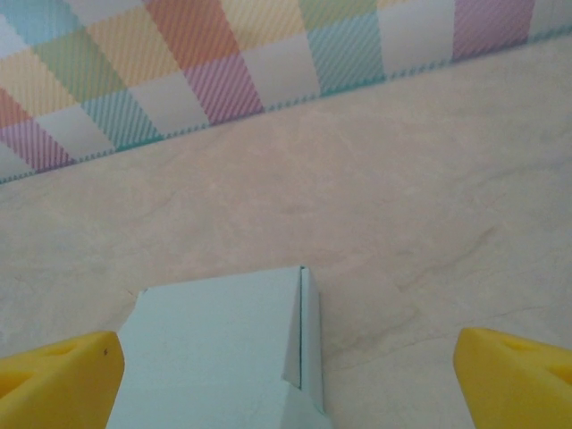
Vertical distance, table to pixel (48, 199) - 0 centimeters
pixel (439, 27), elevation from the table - 4 centimeters
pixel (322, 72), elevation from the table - 2 centimeters
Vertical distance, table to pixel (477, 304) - 0 centimeters
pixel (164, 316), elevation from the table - 5 centimeters
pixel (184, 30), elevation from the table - 12 centimeters
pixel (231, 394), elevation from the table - 9 centimeters
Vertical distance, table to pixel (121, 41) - 14 centimeters
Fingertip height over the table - 18 centimeters
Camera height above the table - 27 centimeters
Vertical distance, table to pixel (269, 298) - 5 centimeters
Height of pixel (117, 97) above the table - 7 centimeters
